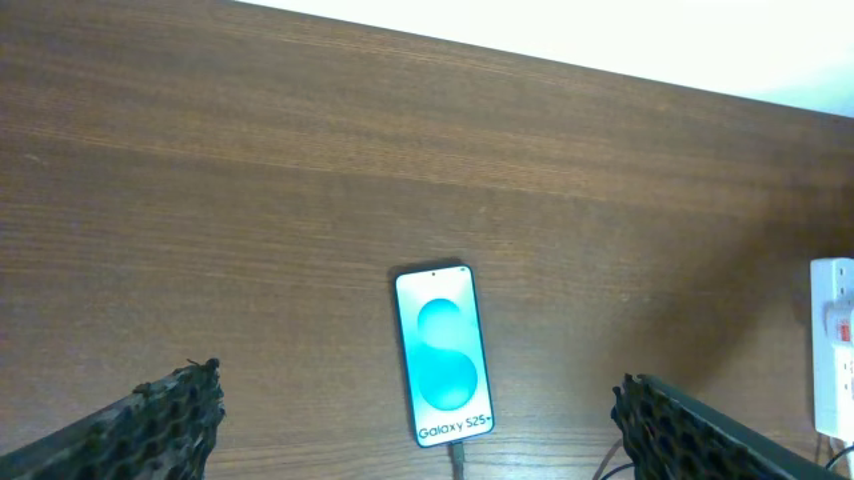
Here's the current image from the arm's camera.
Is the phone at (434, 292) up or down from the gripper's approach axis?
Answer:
down
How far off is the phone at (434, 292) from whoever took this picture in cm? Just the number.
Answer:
39.8
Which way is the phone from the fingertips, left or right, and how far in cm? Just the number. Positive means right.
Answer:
+0.6
